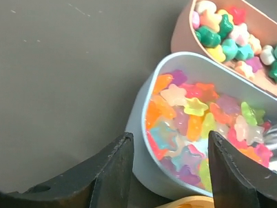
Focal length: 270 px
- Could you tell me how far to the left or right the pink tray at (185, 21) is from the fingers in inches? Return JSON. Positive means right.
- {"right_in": 0.5}
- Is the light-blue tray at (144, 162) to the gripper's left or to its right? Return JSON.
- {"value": "left"}
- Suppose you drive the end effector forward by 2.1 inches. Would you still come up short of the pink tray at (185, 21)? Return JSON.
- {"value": true}
